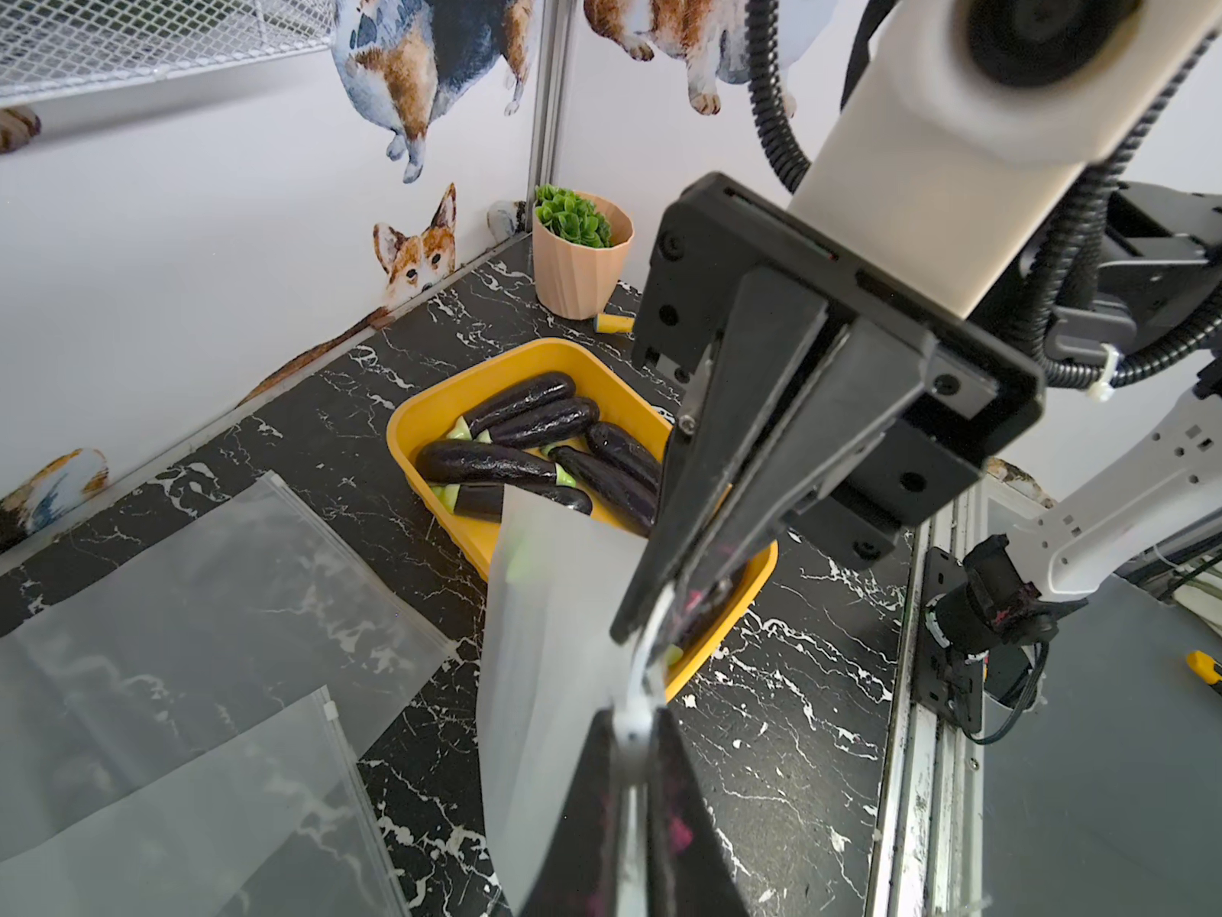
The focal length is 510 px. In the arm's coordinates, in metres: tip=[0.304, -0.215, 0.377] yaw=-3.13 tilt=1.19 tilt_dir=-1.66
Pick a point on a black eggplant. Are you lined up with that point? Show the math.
Black eggplant: at (450, 460)
Where the gripper would land if lowered vertically: (515, 872)
Gap right in the image ~ -0.110 m
Gap up in the image ~ 0.295 m
Image right, in the arm's axes = (cos(yaw), sin(yaw)) = (cos(-3.13), sin(-3.13)) = (-1.000, -0.012)
Image up, in the arm's axes = (-sin(yaw), cos(yaw)) = (0.012, -1.000)
Move = gap right * image right + gap up * image up = -0.110 * (-1.000, -0.012) + 0.295 * (0.012, -1.000) = (0.114, -0.294) m
New position = tip + move = (0.304, -0.215) + (0.114, -0.294) = (0.418, -0.509) m
Length of the move = sqrt(0.114**2 + (-0.294)**2) = 0.315 m
Lined up (within 0.02 m)? 0.315 >= 0.02, so no
